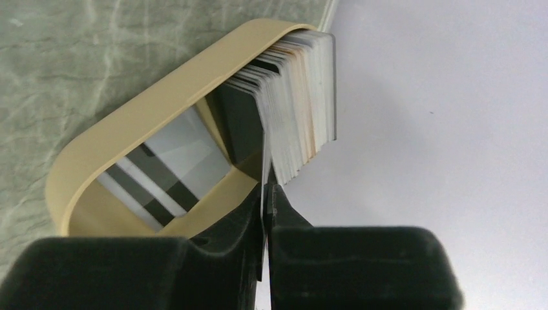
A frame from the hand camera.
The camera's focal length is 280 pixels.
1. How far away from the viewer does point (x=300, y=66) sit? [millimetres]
157 mm.
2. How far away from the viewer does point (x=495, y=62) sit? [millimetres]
217 mm.
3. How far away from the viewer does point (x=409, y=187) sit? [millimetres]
259 mm.
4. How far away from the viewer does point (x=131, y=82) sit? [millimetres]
151 mm.
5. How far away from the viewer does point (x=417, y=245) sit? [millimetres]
33 mm.
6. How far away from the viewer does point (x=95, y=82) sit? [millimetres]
139 mm.
